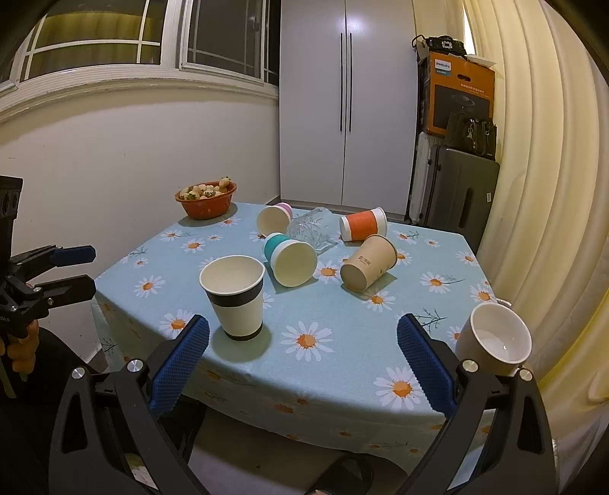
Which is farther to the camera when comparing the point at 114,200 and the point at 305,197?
the point at 305,197

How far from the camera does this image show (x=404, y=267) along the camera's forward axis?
42.2 cm

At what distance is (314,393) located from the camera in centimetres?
21.9

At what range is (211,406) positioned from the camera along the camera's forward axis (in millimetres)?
381

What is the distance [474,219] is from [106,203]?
1653 mm

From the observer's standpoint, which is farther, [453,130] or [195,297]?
[453,130]

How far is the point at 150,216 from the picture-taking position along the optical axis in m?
0.77

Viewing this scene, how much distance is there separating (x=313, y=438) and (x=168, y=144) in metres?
1.04

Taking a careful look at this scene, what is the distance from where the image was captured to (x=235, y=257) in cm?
28.5

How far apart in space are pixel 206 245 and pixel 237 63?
1.27 meters

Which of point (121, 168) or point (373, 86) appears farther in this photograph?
point (373, 86)

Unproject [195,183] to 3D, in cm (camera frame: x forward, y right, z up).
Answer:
(99.0, -50.3, 32.8)

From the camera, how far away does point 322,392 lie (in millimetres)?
220

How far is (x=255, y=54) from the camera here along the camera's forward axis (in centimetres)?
113.9

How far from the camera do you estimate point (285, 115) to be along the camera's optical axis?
1556 millimetres

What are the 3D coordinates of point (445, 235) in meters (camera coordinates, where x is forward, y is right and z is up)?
(0.543, 0.388, 0.048)

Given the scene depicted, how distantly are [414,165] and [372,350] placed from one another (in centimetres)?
159.5
